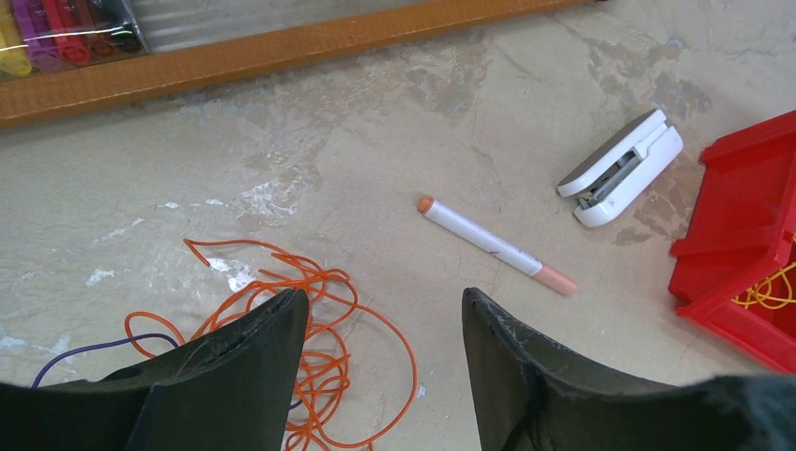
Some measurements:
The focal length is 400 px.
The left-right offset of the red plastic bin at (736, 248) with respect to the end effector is 224mm to the right.
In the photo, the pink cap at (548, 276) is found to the right of the gripper.
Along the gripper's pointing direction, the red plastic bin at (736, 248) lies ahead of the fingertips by 84mm.
